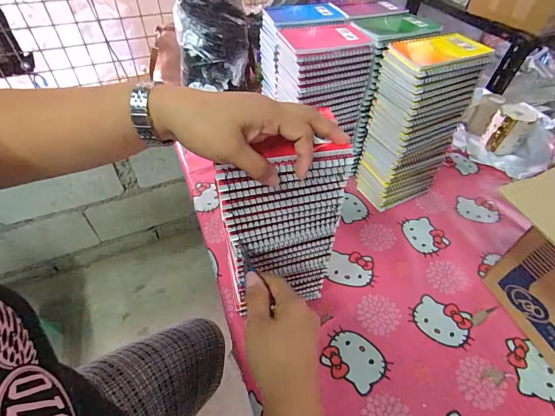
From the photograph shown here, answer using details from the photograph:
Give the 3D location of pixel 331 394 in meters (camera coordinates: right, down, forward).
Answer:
(0.072, 0.247, 0.421)

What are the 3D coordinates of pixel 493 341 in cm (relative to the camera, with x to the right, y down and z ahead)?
(31.8, 19.6, 47.0)

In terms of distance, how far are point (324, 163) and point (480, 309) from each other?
0.395 meters

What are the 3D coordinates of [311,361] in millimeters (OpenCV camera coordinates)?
(27, 123, 255)

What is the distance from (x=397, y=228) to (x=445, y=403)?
0.949 ft

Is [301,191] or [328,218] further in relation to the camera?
[328,218]

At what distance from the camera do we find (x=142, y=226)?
1.321 metres

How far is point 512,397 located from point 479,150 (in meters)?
0.534

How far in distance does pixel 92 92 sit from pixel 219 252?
345mm

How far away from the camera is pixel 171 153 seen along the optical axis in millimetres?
1133

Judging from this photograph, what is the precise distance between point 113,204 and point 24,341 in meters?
1.054

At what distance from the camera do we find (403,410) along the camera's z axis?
0.410 metres

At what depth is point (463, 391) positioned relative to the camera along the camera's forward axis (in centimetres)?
42.6

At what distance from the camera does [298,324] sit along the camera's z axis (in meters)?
0.274

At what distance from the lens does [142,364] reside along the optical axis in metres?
0.510

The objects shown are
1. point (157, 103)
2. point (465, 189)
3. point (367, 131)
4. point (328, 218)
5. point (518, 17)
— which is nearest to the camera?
point (157, 103)

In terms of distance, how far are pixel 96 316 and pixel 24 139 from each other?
111.1 cm

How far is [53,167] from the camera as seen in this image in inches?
11.94

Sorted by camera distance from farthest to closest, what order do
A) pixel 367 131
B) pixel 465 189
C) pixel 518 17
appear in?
pixel 518 17 → pixel 465 189 → pixel 367 131

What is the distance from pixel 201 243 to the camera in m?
1.409

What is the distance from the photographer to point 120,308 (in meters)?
1.224

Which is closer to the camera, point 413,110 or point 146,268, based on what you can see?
point 413,110

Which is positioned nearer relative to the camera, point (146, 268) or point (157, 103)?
point (157, 103)
